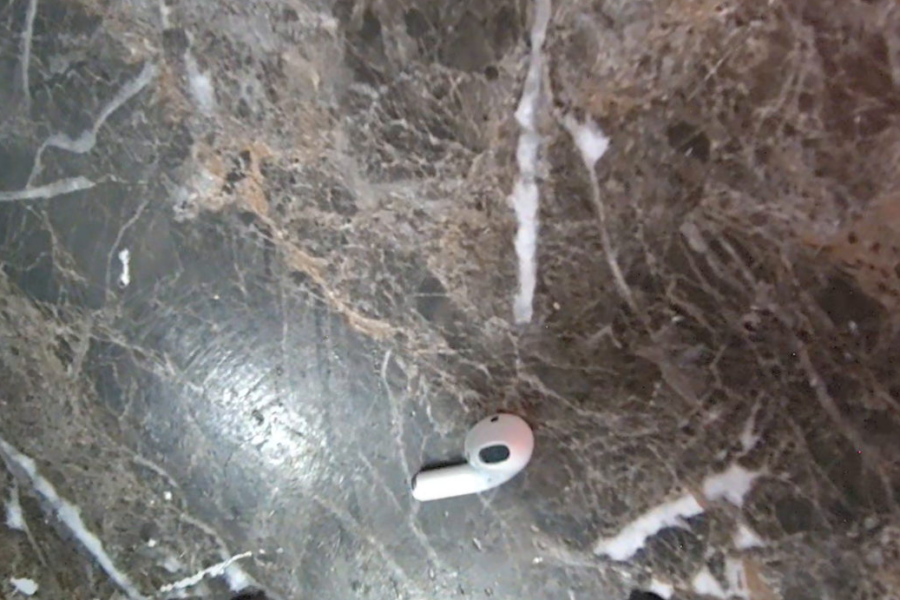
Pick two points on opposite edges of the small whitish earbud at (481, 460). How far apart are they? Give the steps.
Physical span ≈ 2.9 cm
Edge pixels: (437, 498), (526, 423)
Span in the image = √((526 - 437)² + (498 - 423)²) = 116 px
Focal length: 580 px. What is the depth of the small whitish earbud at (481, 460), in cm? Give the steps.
Distance = focal length × physical span / span in the image = 580 × 2.9 / 116 = 14.5 cm
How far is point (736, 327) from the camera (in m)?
0.131
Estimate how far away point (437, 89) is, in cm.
14.0
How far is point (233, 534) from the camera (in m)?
0.159
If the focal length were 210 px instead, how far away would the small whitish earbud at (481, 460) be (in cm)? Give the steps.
Distance = focal length × physical span / span in the image = 210 × 2.9 / 116 = 5.2 cm
